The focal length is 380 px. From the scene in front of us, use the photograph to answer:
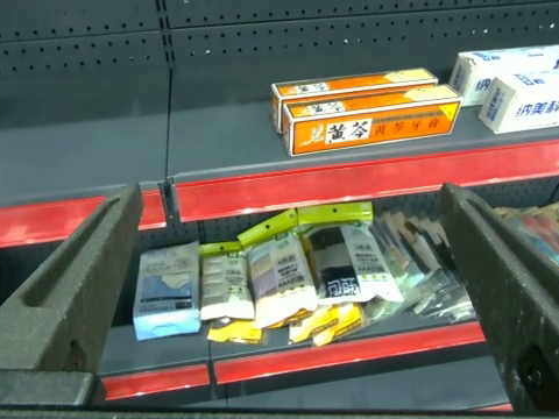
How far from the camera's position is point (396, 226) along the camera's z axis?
38.39 inches

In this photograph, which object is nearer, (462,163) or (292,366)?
(462,163)

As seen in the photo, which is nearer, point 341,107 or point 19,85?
point 341,107

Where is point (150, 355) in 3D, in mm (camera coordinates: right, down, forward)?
(-245, 280, 718)

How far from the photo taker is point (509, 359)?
95 millimetres

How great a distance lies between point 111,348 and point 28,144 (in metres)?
0.439

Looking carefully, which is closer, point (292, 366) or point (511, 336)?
point (511, 336)

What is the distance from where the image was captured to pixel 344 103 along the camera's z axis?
42.5 centimetres

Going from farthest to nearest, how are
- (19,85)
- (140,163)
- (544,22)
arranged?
(544,22) → (19,85) → (140,163)

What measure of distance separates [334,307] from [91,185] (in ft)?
1.812

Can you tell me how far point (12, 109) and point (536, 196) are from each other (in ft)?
3.535

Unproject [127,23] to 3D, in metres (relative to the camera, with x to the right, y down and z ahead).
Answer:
(-0.220, -0.270, 0.541)

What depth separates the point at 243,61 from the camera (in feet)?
1.920

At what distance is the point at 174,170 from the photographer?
40.2 centimetres

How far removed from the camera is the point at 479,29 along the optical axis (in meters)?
0.680

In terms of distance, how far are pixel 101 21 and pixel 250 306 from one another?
1.839 feet

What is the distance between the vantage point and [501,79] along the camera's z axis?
0.444 meters

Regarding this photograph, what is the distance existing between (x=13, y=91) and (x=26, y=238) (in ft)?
0.904

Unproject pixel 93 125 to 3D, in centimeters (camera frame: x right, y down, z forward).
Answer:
(-23.2, -10.6, 46.6)

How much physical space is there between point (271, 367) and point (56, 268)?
76.2cm

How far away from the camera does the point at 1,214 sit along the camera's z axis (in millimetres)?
363

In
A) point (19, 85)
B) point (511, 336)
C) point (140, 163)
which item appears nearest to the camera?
point (511, 336)

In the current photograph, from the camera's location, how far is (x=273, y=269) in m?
0.810
